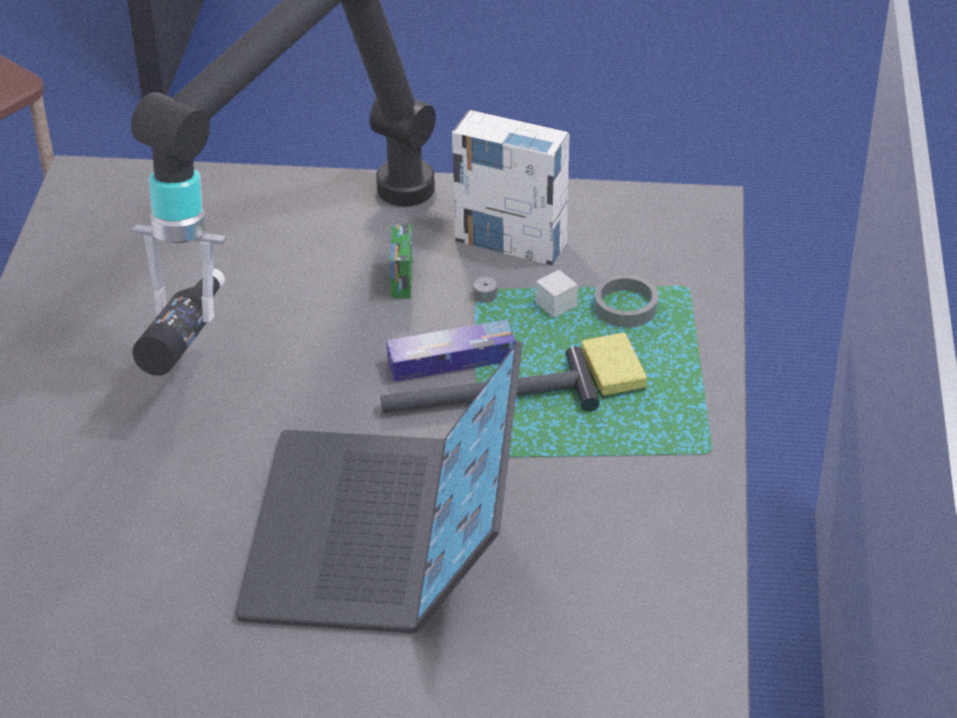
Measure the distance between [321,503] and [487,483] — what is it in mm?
289

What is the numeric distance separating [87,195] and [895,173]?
4.137 ft

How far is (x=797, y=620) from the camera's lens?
133.31 inches

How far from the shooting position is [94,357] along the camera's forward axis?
9.185ft

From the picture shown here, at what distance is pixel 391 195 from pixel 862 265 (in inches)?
29.14

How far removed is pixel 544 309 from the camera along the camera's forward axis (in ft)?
9.396

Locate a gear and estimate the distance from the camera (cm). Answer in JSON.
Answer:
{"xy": [485, 290], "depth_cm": 286.6}

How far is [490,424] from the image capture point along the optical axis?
8.098 feet

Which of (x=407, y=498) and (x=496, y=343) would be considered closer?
(x=407, y=498)

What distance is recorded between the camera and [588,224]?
3018 millimetres

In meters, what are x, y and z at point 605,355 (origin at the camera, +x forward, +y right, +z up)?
(2.745, 0.178, 0.005)

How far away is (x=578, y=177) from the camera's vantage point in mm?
4367

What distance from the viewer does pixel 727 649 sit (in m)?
2.380

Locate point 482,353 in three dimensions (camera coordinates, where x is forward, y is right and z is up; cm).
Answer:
(275.6, 0.6, 0.7)

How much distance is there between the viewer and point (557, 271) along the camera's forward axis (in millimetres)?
2862

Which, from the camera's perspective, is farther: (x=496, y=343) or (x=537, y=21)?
(x=537, y=21)

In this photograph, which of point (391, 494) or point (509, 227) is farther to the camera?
point (509, 227)

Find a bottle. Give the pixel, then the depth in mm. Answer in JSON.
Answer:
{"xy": [173, 329], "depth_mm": 2631}

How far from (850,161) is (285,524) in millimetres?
2262
